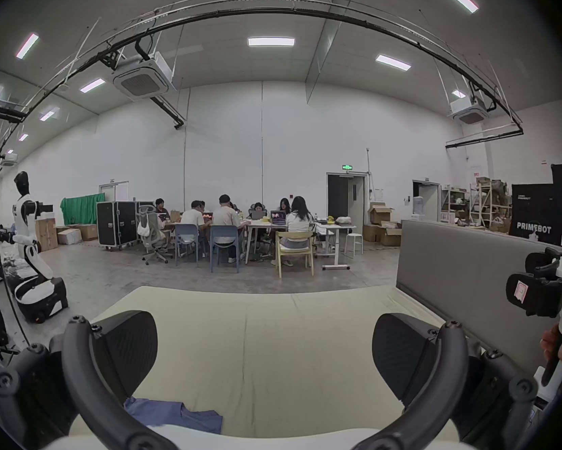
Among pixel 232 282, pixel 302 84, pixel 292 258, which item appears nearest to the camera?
pixel 232 282

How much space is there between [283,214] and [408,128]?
6701mm

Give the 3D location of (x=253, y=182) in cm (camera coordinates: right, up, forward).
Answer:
(-83.6, 131.4, 577.9)

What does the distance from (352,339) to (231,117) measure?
6.464 m

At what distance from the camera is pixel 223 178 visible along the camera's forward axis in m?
5.681

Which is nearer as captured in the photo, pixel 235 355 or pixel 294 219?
pixel 235 355

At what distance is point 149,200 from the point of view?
550.7 cm

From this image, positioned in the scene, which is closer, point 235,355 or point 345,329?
point 235,355

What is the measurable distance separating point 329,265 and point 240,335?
290.6 cm

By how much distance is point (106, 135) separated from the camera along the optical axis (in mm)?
4913

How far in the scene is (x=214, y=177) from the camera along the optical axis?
18.531 ft

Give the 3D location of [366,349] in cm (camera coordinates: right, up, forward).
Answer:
(38.0, -53.9, 67.5)

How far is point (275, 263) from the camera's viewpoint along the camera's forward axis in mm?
3572

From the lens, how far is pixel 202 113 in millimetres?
5353

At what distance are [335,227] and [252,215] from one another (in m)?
2.057

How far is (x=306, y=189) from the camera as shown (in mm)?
5956

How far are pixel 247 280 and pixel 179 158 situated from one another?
4935 mm

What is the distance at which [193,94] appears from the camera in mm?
5223

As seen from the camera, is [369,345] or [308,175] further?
[308,175]

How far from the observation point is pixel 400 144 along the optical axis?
19.892 ft

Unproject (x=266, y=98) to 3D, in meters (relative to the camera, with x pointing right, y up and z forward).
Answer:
(-0.411, 4.198, 5.500)

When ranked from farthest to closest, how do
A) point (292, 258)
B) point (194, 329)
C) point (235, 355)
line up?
point (292, 258) > point (194, 329) > point (235, 355)

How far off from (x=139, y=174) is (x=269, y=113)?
4.951 m
